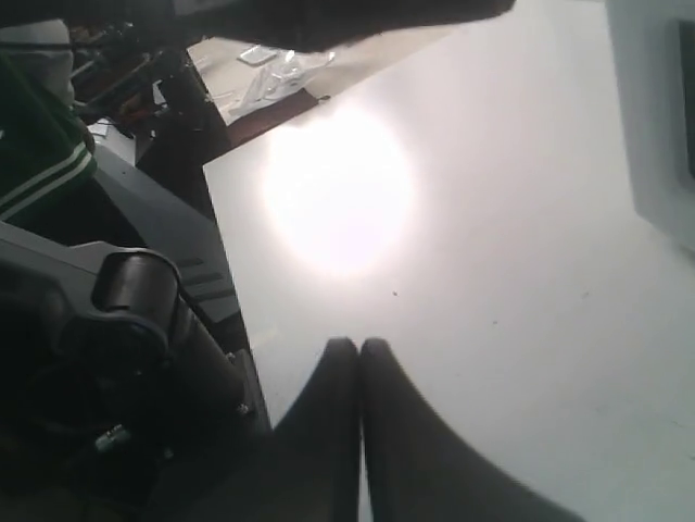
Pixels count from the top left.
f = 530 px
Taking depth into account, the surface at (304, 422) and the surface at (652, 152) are 16.4 in apart.
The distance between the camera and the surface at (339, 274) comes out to 22.7 in.
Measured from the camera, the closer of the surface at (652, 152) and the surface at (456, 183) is the surface at (652, 152).
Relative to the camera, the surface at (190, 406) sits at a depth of 17.3 in.
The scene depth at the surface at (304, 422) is 3.2 in.
